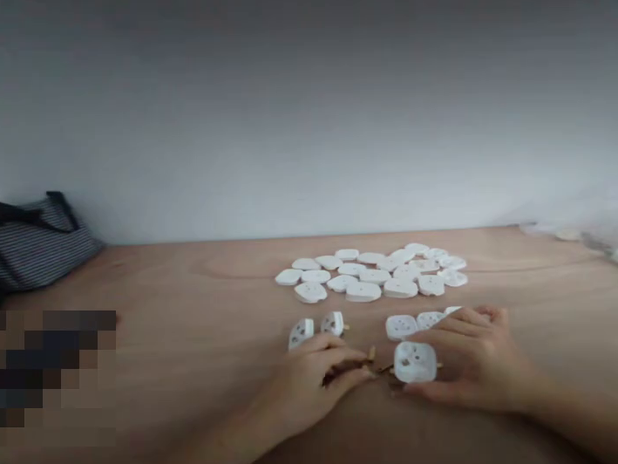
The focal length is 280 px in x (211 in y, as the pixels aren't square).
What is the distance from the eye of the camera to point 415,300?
1.246 feet

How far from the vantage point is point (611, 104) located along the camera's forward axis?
0.417 m

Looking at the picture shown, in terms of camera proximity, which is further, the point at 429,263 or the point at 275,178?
the point at 275,178

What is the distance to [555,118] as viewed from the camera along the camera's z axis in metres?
0.471

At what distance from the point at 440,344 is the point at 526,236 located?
0.472 meters

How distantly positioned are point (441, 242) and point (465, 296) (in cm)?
21.2

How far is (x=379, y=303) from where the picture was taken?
0.386 m

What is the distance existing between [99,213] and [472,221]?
1.079m

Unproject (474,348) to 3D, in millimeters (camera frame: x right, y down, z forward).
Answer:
(134, 127, 207)

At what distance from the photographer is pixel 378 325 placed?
1.145 ft

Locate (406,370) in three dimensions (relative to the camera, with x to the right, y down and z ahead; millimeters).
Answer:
(88, 169, 247)

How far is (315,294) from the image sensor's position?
43.0cm

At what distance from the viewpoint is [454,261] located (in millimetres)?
464

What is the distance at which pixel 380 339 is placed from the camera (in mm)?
325

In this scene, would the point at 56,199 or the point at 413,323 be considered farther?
the point at 56,199

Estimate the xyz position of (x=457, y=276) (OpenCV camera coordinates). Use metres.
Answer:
(0.237, 0.096, 0.416)

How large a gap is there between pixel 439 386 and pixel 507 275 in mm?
291

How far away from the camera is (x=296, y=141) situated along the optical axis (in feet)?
2.413

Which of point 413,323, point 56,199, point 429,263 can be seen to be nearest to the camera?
point 413,323

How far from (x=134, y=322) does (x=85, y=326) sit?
69mm

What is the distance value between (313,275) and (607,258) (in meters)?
0.531

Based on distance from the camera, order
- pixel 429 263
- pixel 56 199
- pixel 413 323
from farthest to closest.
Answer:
pixel 56 199, pixel 429 263, pixel 413 323
